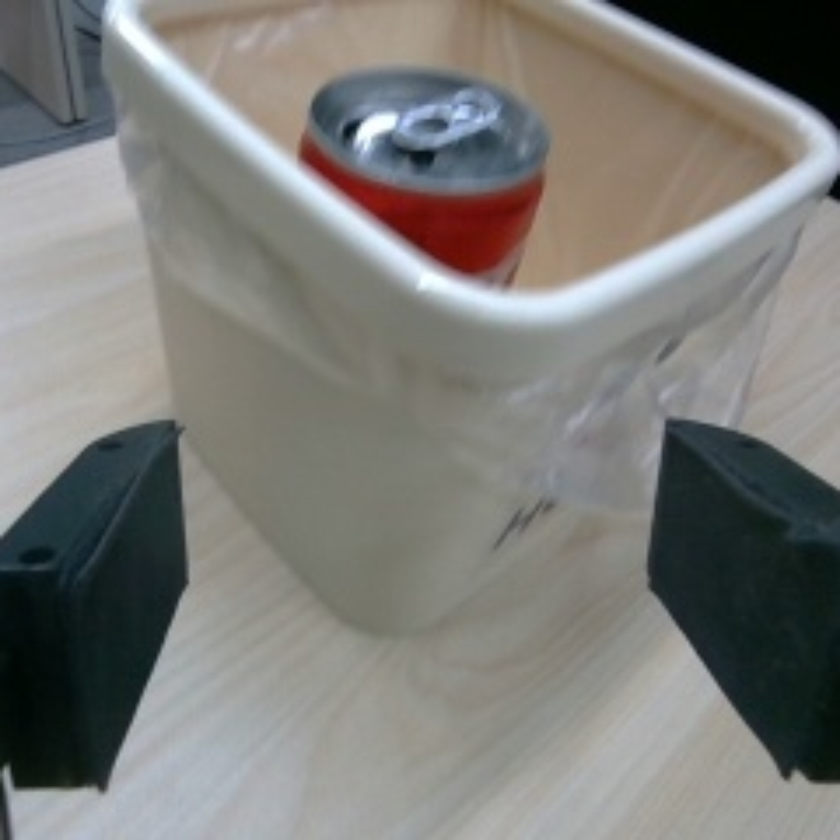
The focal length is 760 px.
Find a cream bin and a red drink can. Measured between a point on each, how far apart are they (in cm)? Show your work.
Cream bin: at (358, 474), depth ≈ 19.6 cm
Red drink can: at (428, 166), depth ≈ 15.9 cm
Gap across the image ≈ 6.9 cm
Depth gap = 19.6 - 15.9 = 3.7 cm
Straight-line distance = sqrt(gap across the image^2 + depth gap^2) = sqrt(6.9^2 + 3.7^2) = 7.8 cm
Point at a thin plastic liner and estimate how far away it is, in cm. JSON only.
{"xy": [656, 397], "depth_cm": 20.0}
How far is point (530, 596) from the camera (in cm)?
26.9
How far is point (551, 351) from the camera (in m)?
0.143
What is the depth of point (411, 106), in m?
0.174
